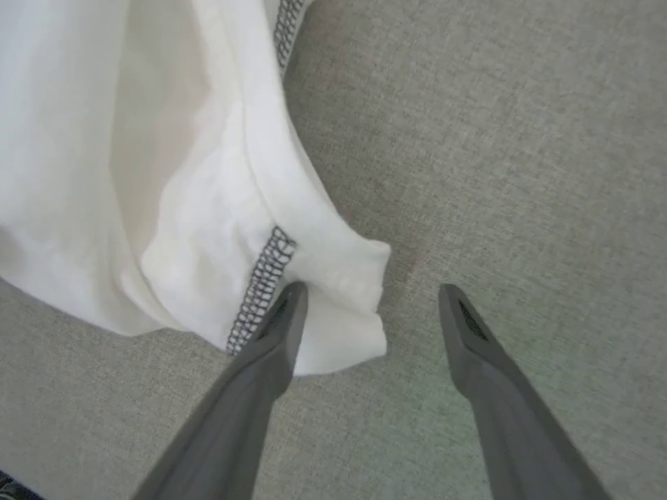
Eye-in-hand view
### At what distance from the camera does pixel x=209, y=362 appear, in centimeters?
13.0

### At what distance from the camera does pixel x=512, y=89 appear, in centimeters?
11.3

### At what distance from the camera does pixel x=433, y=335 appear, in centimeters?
11.6

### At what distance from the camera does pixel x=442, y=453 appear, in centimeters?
11.8

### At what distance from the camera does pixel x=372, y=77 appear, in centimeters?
11.8

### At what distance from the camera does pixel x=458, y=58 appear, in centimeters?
11.5

